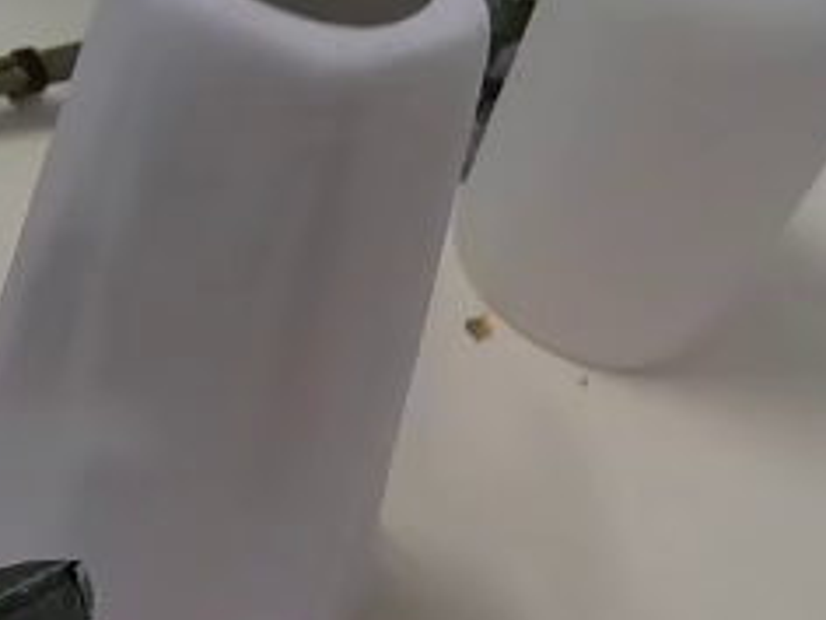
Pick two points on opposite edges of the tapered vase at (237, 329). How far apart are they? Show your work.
True size ≈ 5.5 cm
Opposite edges: (15, 259), (409, 384)
Apparent size = √((409 − 15)² + (384 − 259)²) = 413 px
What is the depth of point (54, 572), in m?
0.096
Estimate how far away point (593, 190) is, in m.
0.309
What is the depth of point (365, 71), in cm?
15.2
